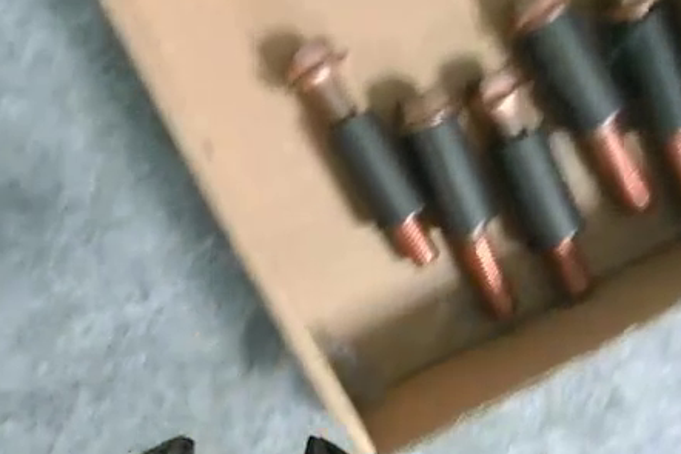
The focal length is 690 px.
Length of the smooth black cylindrical sleeve at pixel (361, 143) in centimetres?
3cm

Exceeds 3cm in width: the smooth black cylindrical sleeve at pixel (361, 143)?
No

